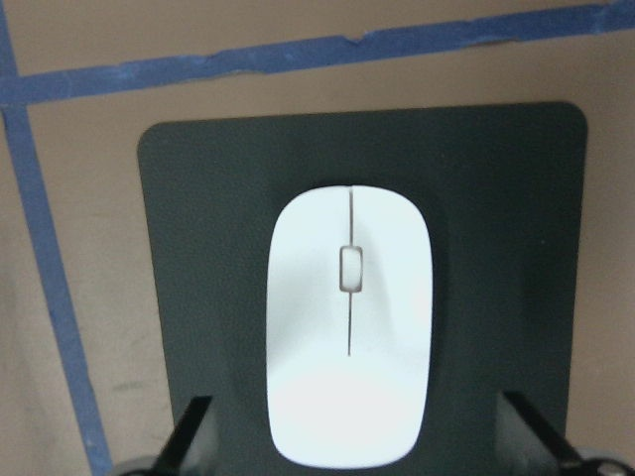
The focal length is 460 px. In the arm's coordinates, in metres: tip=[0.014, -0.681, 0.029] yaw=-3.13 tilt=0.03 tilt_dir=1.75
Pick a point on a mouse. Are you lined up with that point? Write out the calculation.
Mouse: pixel (349, 272)
Spot straight below the gripper: (351, 387)
Error right in the picture ≈ 0.000 m
Error up in the picture ≈ 0.045 m
Picture right, in the arm's axes = (cos(yaw), sin(yaw)) = (cos(-3.13), sin(-3.13)) = (-1.000, -0.012)
Picture up, in the arm's axes = (-sin(yaw), cos(yaw)) = (0.012, -1.000)
Move = error right × picture right + error up × picture up = 0.000 × (-1.000, -0.012) + 0.045 × (0.012, -1.000) = (0.001, -0.045) m
New position = tip + move = (0.014, -0.681) + (0.001, -0.045) = (0.015, -0.726) m
Distance to move = √(0.001² + (-0.045)²) = 0.045 m
Lined up (within 0.02 m)? 0.045 ≥ 0.02, so no
